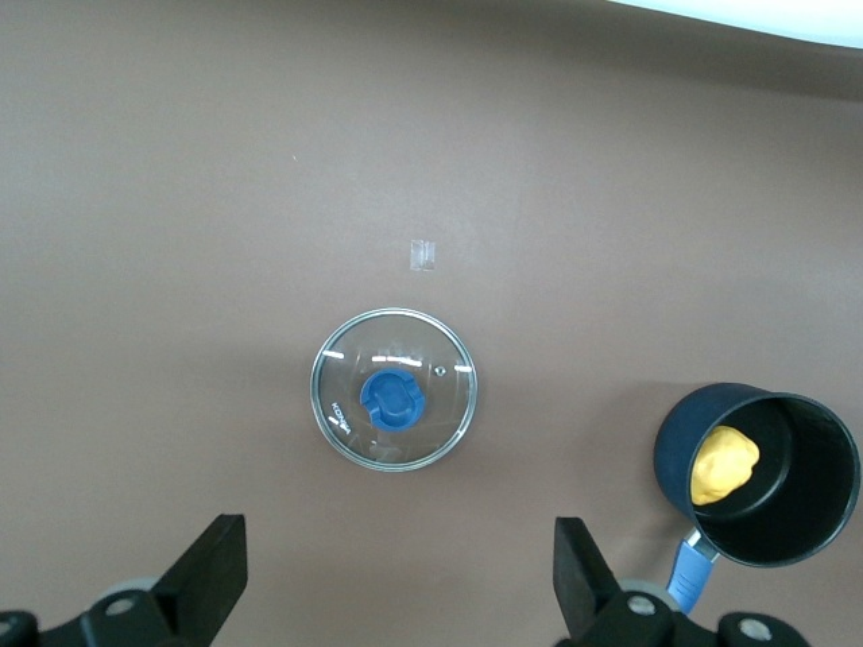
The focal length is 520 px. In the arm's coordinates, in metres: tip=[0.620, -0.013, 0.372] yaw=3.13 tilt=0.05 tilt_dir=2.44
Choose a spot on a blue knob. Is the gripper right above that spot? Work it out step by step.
Blue knob: at (391, 396)
Where the gripper would land: (412, 346)
Error right in the picture ≈ -0.021 m
Error up in the picture ≈ -0.040 m
Picture right, in the arm's axes = (cos(yaw), sin(yaw)) = (cos(3.13), sin(3.13)) = (-1.000, 0.012)
Picture up, in the arm's axes = (-sin(yaw), cos(yaw)) = (-0.012, -1.000)
Move = error right × picture right + error up × picture up = -0.021 × (-1.000, 0.012) + (-0.040) × (-0.012, -1.000) = (0.021, 0.040) m
Target = tip + move = (0.620, -0.013) + (0.021, 0.040) = (0.641, 0.027) m
Length of the move = √(0.021² + 0.040²) = 0.045 m
Lined up (within 0.02 m)? 0.045 ≥ 0.02, so no
